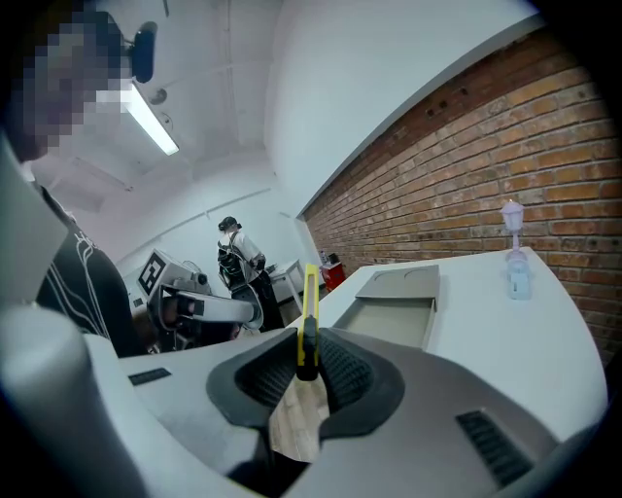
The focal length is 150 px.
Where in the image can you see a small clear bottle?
(517, 271)

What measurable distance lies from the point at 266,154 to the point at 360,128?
238.1cm

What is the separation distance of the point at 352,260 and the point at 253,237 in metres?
1.651

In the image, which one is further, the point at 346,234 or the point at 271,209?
the point at 271,209

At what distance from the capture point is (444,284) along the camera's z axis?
348 mm

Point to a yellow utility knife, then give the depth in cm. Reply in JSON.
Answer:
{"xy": [308, 312], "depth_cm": 11.3}

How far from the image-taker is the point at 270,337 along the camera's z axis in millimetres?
83

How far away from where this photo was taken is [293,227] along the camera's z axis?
2541 millimetres

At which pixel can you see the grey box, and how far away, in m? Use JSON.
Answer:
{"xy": [394, 308], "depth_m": 0.360}

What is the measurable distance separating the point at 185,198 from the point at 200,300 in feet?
9.614

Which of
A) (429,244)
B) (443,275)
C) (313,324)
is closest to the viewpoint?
(313,324)

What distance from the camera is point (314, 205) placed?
194.0 centimetres

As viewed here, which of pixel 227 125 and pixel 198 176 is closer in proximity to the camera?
pixel 227 125

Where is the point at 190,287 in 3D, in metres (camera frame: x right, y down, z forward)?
(-0.167, 0.052, 0.167)

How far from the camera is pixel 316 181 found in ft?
4.394

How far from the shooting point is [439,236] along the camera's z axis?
0.628 meters

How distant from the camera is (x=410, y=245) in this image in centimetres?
83.2

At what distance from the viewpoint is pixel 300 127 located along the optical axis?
1150mm

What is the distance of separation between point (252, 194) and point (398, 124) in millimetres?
2348

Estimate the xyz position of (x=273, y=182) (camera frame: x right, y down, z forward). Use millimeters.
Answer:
(-679, -1225, 2459)
